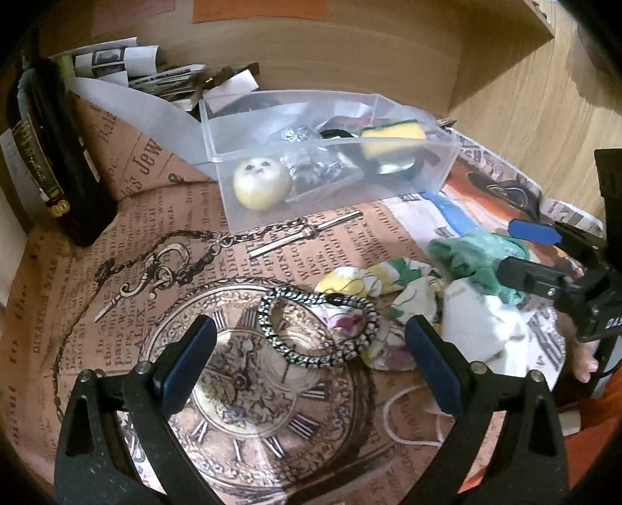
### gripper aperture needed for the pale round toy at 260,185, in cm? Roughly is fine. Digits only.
4

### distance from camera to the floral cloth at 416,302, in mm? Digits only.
129

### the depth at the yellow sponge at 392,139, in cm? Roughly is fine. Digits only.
17

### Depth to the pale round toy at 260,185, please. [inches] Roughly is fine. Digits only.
6

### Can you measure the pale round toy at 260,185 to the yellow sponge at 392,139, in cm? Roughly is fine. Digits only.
11

